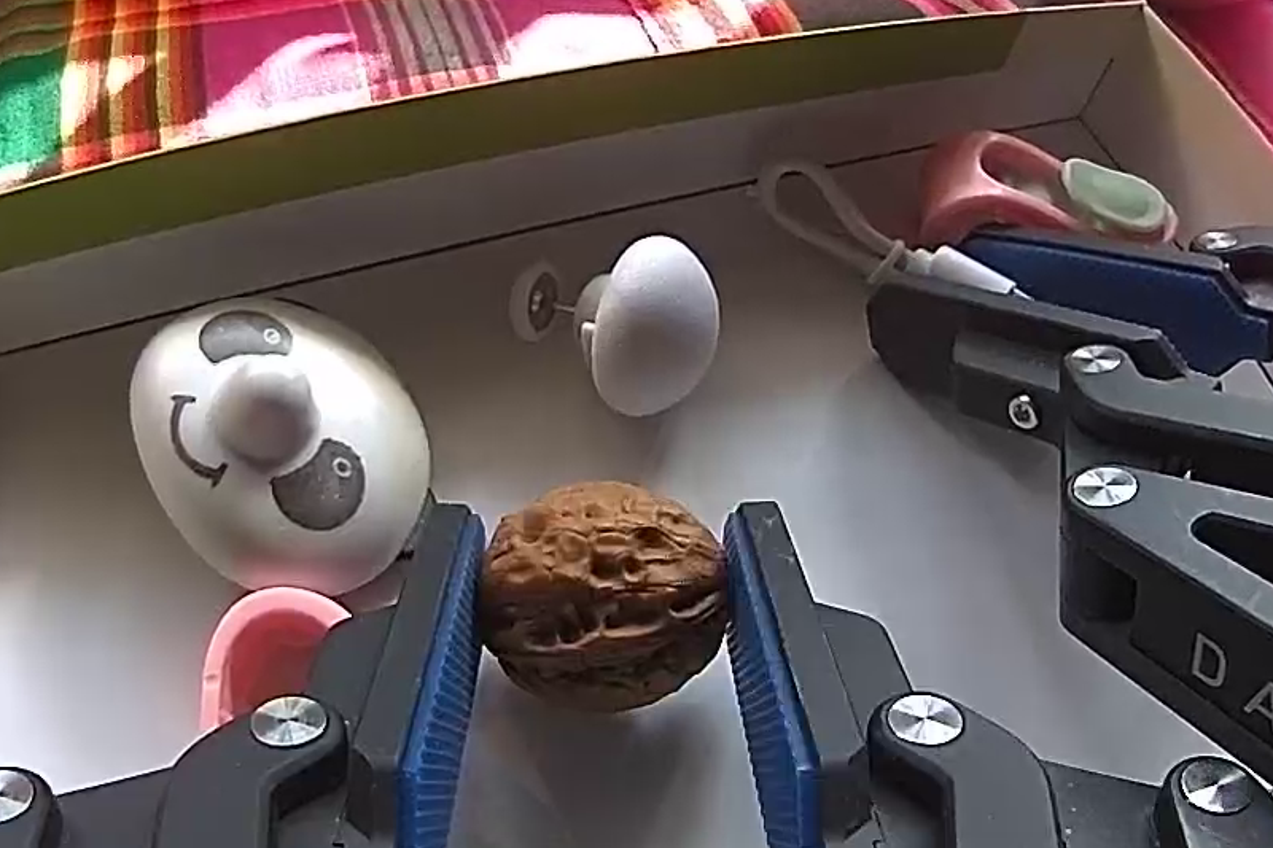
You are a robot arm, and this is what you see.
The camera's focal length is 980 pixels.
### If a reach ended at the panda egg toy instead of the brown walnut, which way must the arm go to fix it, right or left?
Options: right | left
right

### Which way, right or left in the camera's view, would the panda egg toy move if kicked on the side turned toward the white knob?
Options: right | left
left

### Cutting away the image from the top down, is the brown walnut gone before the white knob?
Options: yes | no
no

